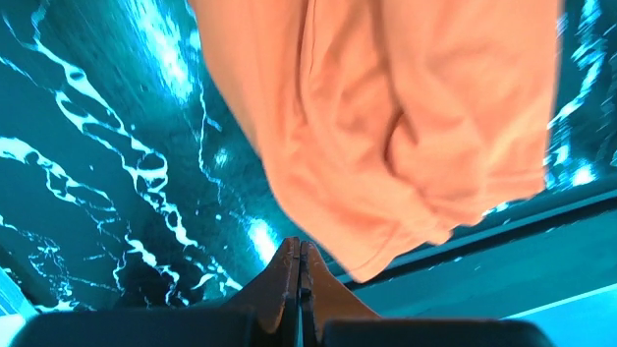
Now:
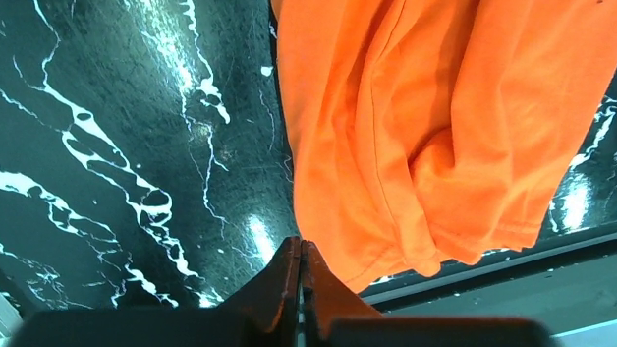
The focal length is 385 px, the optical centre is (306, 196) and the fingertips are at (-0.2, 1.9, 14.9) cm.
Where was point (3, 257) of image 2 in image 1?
[3, 229]
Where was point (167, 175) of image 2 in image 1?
[161, 136]
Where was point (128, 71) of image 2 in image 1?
[118, 27]
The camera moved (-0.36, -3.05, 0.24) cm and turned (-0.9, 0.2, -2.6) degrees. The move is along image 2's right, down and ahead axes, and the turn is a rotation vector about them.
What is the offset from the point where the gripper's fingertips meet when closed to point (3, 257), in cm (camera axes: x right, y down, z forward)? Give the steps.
Same point in image 1: (3, 229)
Lens distortion: small
Corrected for the turn = (3, 229) rotated by (0.9, -0.2, 2.6) degrees = (0, 209)
Shift in y = 209 - 257 = -48 px
Pixels from centre = 209 - 196 = 13 px
Depth = (focal length × move down - pixels from centre × move ahead) / shift = (385 × (-3.05) - 13 × 0.24) / (-48) = (-1174.25 - 3.12) / (-48) = -1177.37 / (-48) = 24.5 cm
Right of the camera ≈ -19.7 cm
Down from the camera ≈ 3.9 cm
Offset = (right, down, depth) - fingertips = (-19.7, 3.9, 24.5) - (-0.2, 1.9, 14.9) = (-19.5, 2.0, 9.6) cm
If I closed now, would that point be between the fingertips? no
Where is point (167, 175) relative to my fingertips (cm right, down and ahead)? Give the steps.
Same point in image 1: (161, 136)
Lens distortion: small
Corrected for the turn = (161, 136) rotated by (0.9, -0.2, 2.6) degrees = (162, 123)
Shift in y = 123 - 175 = -52 px
Pixels from centre = 123 - 196 = -73 px
Depth = (focal length × move down - pixels from centre × move ahead) / shift = (385 × (-3.05) - (-73) × 0.24) / (-52) = (-1174.25 - (-17.52)) / (-52) = -1156.73 / (-52) = 22.2 cm
Right of the camera = (x - centre x) × depth / focal length = (167 - 306) × 22.2 / 385 = -8.0 cm
Down from the camera = (y - centre y) × depth / focal length = (175 - 196) × 22.2 / 385 = -1.2 cm
Offset = (right, down, depth) - fingertips = (-8.0, -1.2, 22.2) - (-0.2, 1.9, 14.9) = (-7.8, -3.1, 7.3) cm
If I closed now, would that point be between the fingertips? no
